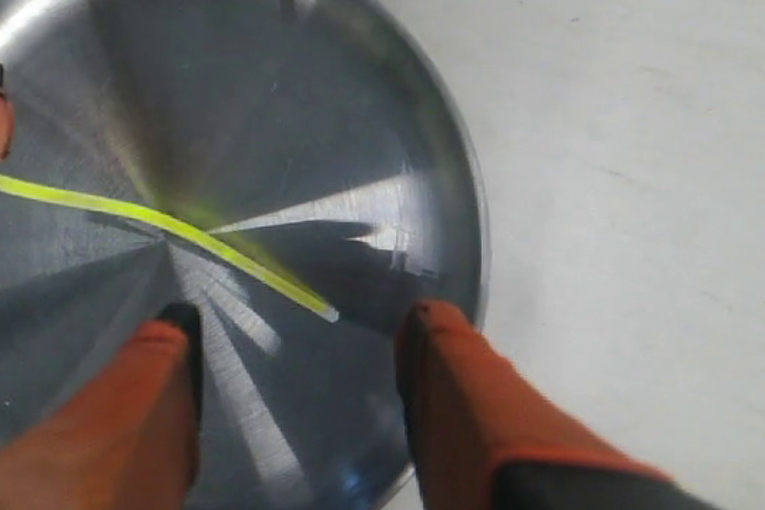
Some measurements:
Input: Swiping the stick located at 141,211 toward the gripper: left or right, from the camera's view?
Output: right
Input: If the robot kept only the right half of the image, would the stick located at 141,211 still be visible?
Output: no
